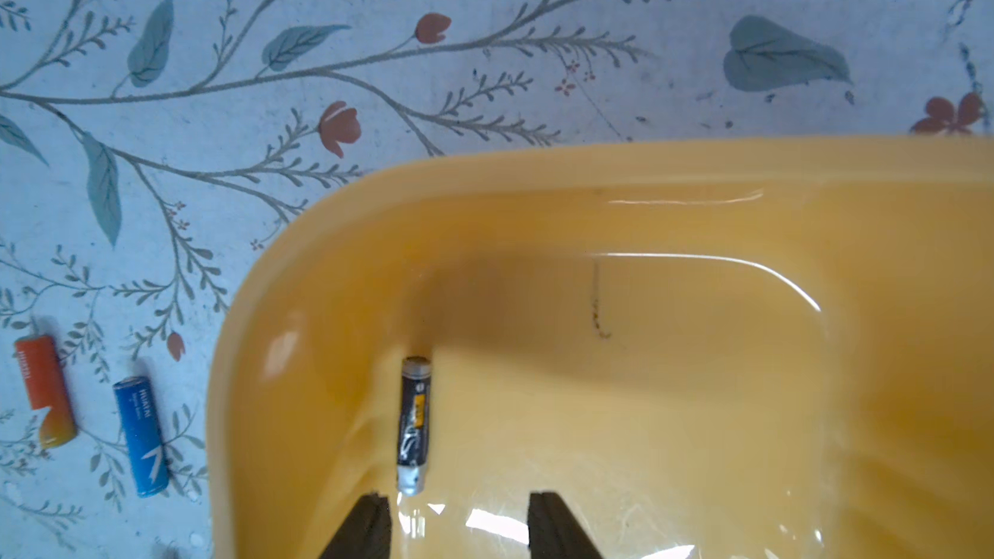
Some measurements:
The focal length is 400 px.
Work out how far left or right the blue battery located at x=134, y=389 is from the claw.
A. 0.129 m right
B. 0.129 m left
B. 0.129 m left
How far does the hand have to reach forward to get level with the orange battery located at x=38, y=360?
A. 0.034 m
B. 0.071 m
B. 0.071 m
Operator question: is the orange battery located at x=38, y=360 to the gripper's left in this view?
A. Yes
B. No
A. Yes
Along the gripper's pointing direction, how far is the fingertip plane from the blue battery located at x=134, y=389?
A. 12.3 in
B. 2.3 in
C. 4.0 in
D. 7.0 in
B. 2.3 in
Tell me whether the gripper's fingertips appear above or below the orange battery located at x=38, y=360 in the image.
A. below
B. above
A. below
